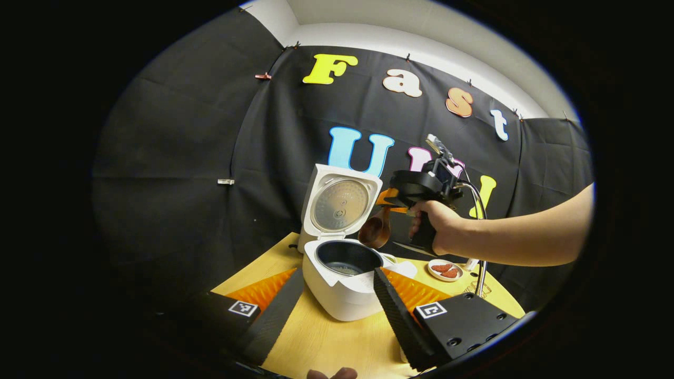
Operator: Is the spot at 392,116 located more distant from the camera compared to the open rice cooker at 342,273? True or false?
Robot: true
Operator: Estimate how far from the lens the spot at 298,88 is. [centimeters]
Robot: around 78 cm
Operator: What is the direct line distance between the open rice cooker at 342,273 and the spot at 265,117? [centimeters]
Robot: around 93 cm
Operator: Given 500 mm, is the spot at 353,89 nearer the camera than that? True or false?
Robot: false
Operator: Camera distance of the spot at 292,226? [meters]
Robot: around 0.85 m
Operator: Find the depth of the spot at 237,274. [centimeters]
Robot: around 38 cm
